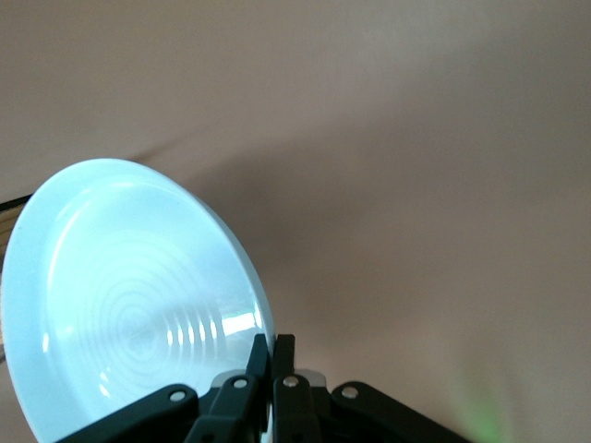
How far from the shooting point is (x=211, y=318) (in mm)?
173

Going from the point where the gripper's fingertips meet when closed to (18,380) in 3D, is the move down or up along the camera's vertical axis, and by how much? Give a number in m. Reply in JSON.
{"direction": "down", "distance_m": 0.027}

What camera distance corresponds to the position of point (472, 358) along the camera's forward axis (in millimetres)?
541

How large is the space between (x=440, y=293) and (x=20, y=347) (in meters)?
0.476

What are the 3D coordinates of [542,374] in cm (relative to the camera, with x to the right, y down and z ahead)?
(36.7, 22.7, 53.1)

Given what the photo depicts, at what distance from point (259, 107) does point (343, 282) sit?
27.3 cm

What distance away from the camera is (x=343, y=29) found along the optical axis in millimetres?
408

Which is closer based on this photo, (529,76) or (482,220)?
(529,76)

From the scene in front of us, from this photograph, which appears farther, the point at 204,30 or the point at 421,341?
the point at 421,341

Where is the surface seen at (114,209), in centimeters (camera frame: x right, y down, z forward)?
(-9.5, -0.7, 18.4)

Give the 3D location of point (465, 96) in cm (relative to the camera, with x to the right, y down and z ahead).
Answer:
(19.6, -14.7, 41.3)

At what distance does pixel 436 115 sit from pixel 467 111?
0.035 m

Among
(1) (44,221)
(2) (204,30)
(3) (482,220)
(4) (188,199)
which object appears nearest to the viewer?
(4) (188,199)

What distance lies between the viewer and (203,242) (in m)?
0.169

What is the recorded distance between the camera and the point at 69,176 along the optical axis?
175 mm

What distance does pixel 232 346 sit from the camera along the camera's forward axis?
0.169 meters

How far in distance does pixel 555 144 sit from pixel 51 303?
0.512 metres

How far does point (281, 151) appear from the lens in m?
0.472

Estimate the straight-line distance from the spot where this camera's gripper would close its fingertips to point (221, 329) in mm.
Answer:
28

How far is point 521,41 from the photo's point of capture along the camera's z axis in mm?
385

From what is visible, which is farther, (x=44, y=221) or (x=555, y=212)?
(x=555, y=212)

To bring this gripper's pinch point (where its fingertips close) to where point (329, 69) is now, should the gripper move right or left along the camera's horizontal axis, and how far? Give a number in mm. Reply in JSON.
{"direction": "right", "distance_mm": 48}

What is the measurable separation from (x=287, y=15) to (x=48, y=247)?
0.357m

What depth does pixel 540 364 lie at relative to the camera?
0.526m

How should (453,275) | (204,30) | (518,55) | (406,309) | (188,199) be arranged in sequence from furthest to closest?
(406,309) → (453,275) → (204,30) → (518,55) → (188,199)

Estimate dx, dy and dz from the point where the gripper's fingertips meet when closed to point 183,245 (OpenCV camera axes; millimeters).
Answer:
(-45, -49, 10)

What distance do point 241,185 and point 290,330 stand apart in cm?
24.9
